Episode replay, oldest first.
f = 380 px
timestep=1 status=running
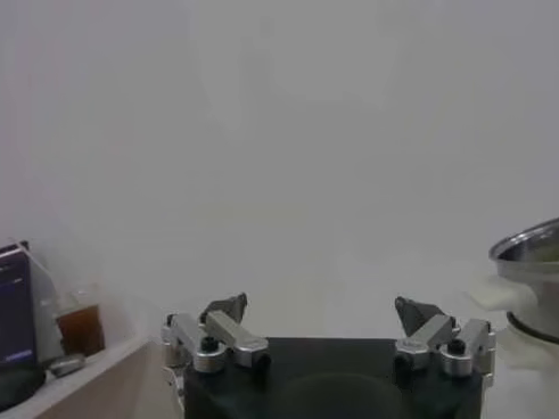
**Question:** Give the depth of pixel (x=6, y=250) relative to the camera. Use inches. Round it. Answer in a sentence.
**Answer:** I'd estimate 34 inches.

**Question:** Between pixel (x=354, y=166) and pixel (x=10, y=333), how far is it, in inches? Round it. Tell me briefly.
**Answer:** 31 inches or so.

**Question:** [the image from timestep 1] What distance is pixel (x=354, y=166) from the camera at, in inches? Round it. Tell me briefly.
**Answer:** 29 inches or so.

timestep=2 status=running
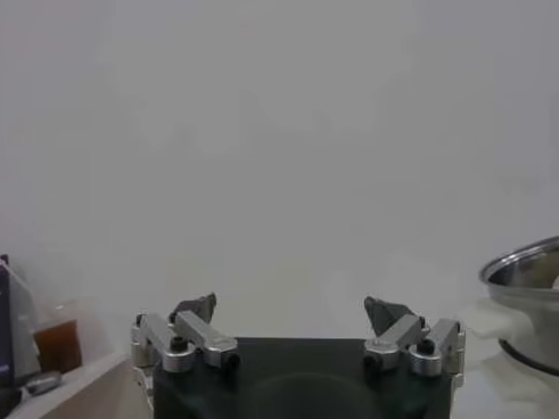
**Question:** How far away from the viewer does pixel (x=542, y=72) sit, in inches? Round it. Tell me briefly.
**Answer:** Roughly 27 inches from the viewpoint.

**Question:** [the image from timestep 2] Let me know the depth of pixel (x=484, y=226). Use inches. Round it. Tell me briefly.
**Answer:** Looks like 27 inches.

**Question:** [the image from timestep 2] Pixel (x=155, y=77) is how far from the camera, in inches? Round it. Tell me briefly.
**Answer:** Around 31 inches.

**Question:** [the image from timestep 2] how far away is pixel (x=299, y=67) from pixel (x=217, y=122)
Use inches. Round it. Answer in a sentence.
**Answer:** The distance is about 8 inches.

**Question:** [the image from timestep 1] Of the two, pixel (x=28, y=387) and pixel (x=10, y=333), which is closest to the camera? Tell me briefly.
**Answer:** Pixel (x=28, y=387), I think.

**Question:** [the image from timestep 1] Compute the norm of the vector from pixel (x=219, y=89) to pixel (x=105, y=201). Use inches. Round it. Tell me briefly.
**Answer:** Estimated: 13 inches.

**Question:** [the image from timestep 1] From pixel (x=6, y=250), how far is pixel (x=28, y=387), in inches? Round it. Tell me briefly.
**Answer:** Roughly 17 inches.

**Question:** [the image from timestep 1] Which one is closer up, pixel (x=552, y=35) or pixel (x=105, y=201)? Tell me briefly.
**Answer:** Looks like pixel (x=552, y=35).

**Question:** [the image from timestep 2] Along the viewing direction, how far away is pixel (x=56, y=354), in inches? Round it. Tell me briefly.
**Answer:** Around 28 inches.

